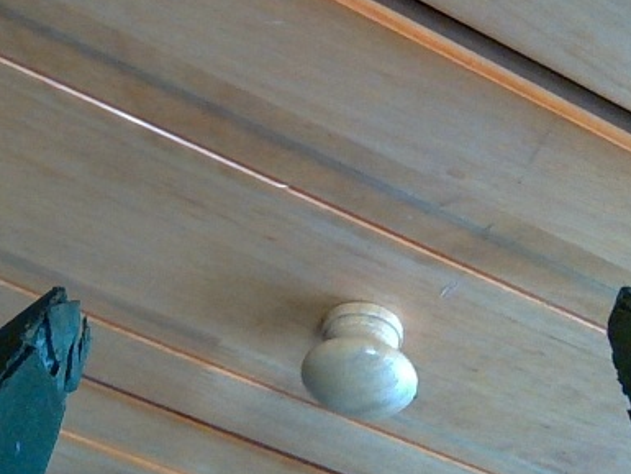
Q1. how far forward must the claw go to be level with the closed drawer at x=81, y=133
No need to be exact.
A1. 0.04 metres

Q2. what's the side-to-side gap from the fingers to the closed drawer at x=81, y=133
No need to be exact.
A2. 0.05 metres to the left

